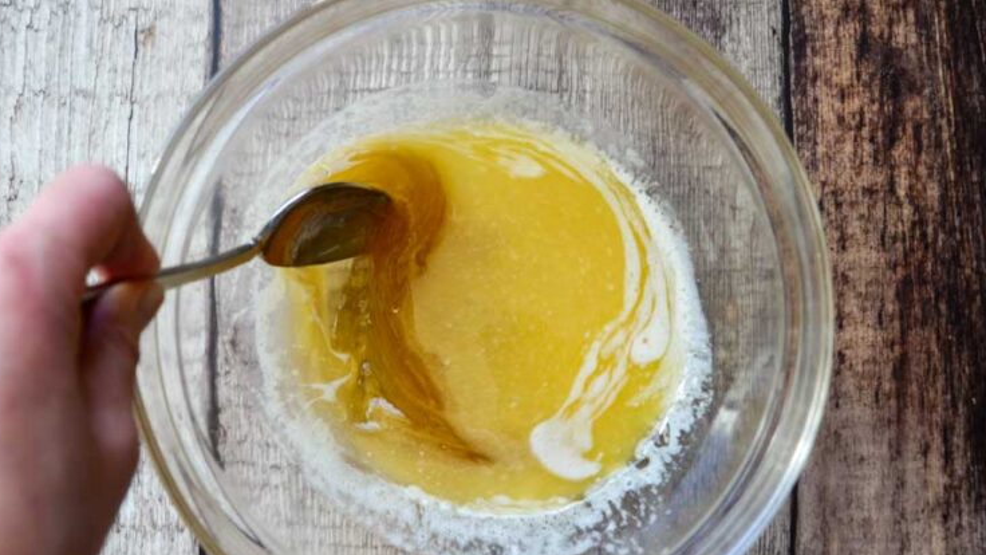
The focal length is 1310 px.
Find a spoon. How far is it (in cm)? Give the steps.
Location: (291, 235)
Opposite edges: (83, 300), (387, 204)
Apparent size = sqrt((387 - 83)**2 + (300 - 204)**2) = 319 px
True size ~ 8.9 cm
Depth = focal length * true size / apparent size = 1310 * 8.9 / 319 = 36.5 cm
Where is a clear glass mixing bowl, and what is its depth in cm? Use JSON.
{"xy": [594, 102], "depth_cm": 39.5}
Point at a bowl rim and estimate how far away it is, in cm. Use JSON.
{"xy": [809, 284], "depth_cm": 36.9}
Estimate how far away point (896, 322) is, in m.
0.417
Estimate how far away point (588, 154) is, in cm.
40.0
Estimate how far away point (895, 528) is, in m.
0.416
